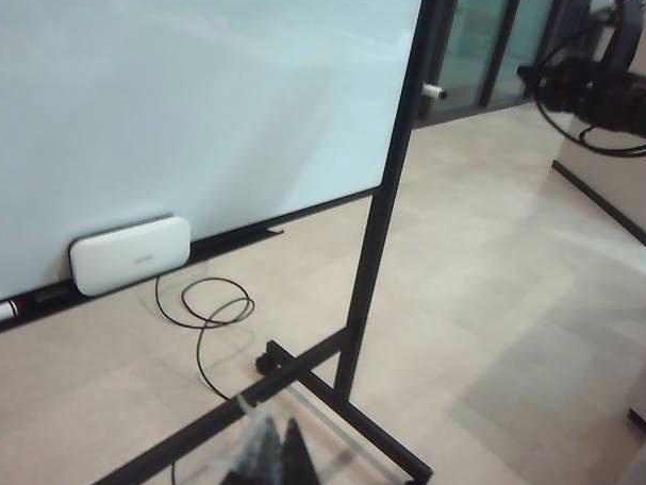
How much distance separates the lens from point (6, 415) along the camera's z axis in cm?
114.2

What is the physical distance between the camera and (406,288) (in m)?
1.827

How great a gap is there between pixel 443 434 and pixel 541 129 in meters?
3.835

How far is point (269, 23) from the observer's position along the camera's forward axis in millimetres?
554

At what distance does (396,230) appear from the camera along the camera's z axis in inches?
88.86

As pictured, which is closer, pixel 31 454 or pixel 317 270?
pixel 31 454

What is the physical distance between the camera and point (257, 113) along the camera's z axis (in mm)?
596

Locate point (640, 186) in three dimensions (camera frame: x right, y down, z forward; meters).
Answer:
(1.682, -0.297, 2.566)

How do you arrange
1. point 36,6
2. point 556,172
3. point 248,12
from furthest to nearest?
point 556,172 → point 248,12 → point 36,6

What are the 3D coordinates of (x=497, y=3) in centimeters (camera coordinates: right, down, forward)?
(131.1, -179.5, 364.1)

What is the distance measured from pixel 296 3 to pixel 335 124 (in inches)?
7.43

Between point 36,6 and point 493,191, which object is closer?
point 36,6

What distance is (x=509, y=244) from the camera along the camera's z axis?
2.277 meters

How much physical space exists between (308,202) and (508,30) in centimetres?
376.1

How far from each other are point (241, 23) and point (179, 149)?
0.152m

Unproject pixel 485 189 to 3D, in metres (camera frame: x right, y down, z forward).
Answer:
(0.965, -0.313, 2.864)

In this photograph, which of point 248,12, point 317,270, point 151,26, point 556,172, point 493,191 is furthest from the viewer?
point 556,172

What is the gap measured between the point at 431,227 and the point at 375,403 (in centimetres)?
120.2

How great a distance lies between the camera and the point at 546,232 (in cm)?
245.7

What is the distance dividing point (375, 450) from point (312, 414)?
0.598 feet

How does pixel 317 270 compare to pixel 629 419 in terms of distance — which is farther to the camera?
pixel 317 270

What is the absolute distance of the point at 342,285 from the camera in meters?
1.794

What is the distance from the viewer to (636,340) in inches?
68.12
